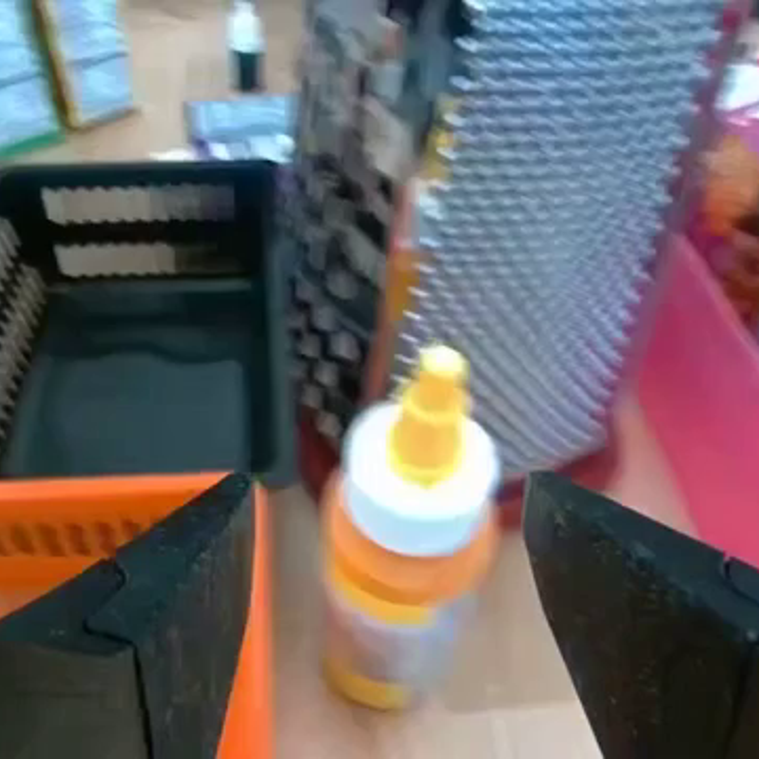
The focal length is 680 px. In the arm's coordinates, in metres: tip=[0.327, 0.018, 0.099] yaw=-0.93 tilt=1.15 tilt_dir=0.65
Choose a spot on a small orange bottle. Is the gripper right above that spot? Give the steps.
Small orange bottle: at (412, 528)
Where the gripper would land: (374, 624)
Gap right in the picture ≈ 0.006 m
Gap up in the picture ≈ 0.007 m
Picture right, in the arm's axes = (cos(yaw), sin(yaw)) = (cos(-0.93), sin(-0.93)) = (0.598, -0.802)
Picture up, in the arm's axes = (-sin(yaw), cos(yaw)) = (0.802, 0.598)
Move = gap right × picture right + gap up × picture up = 0.006 × (0.598, -0.802) + 0.007 × (0.802, 0.598) = (0.009, -0.001) m
Goal = tip + move = (0.327, 0.018) + (0.009, -0.001) = (0.336, 0.017) m
Distance to move = √(0.009² + (-0.001)²) = 0.009 m
Lined up (within 0.02 m)? 0.009 < 0.02, so yes
